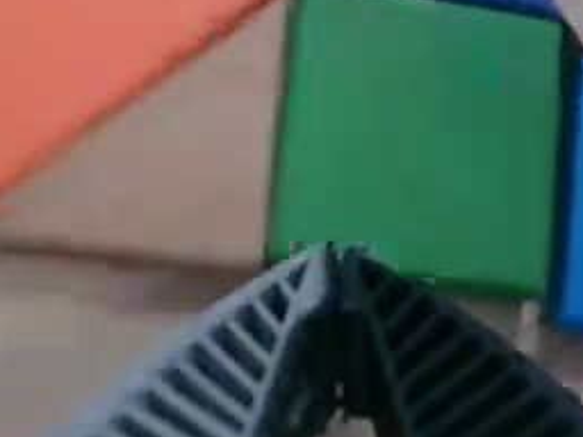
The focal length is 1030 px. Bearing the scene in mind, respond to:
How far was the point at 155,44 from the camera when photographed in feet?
0.445

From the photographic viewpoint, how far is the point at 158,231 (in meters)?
0.133

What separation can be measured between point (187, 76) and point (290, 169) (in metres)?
0.018

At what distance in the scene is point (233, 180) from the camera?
13.5 cm

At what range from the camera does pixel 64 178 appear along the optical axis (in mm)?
133

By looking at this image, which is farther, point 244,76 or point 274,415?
point 244,76

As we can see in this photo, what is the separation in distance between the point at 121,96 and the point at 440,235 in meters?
0.045

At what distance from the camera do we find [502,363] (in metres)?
0.108

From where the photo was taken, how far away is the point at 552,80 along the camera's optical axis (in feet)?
0.462

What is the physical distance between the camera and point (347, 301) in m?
0.121

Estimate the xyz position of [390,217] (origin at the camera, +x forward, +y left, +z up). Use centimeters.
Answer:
(13.7, -1.3, 0.0)

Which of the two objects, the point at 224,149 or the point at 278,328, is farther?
the point at 224,149

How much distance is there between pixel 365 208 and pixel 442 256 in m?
0.012

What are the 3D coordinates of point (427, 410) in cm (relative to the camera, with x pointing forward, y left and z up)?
(10.4, -1.3, -1.9)

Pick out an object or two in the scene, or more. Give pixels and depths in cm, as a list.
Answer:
- green square (417, 130): 13.8 cm

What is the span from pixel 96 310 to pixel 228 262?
1.8 cm

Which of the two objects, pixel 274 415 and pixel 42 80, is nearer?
pixel 274 415

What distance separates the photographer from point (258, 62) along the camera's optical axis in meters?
0.137
